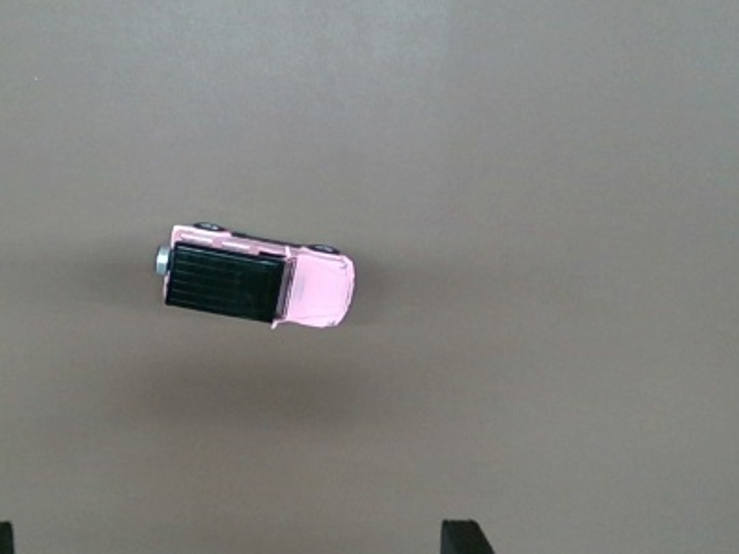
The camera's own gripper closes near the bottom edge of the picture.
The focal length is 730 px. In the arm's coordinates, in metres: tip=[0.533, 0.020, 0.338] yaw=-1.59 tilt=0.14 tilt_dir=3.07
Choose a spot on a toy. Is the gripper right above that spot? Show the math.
Toy: at (228, 273)
Spot straight below the gripper: (261, 249)
Offset right in the picture ≈ -0.021 m
Offset up in the picture ≈ -0.013 m
Picture right, in the arm's axes = (cos(yaw), sin(yaw)) = (cos(-1.59), sin(-1.59)) = (-0.019, -1.000)
Picture up, in the arm's axes = (-sin(yaw), cos(yaw)) = (1.000, -0.019)
Move = offset right × picture right + offset up × picture up = -0.021 × (-0.019, -1.000) + (-0.013) × (1.000, -0.019) = (-0.013, 0.021) m
Target = tip + move = (0.533, 0.020) + (-0.013, 0.021) = (0.520, 0.041) m
Length of the move = √((-0.013)² + 0.021²) = 0.025 m
Lined up (within 0.02 m)? 0.025 ≥ 0.02, so no
